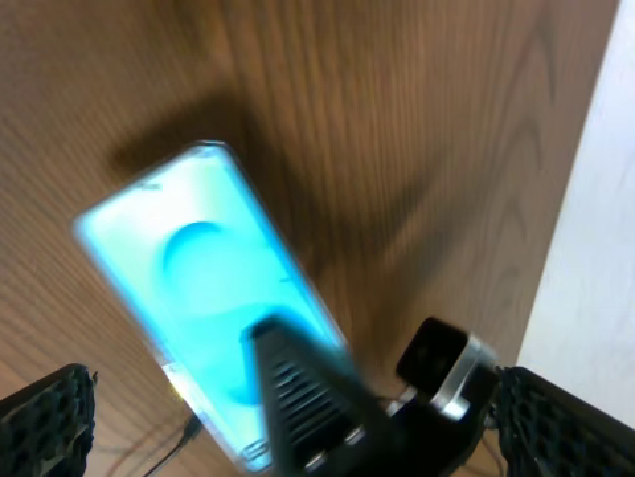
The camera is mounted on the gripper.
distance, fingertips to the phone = 107 mm.
